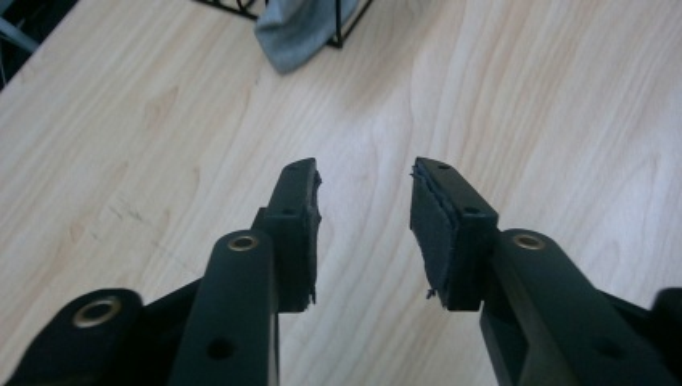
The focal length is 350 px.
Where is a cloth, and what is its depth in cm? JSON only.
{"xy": [296, 21], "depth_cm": 22.9}
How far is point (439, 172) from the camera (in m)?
0.099
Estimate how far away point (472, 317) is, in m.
0.163
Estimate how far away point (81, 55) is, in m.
0.309
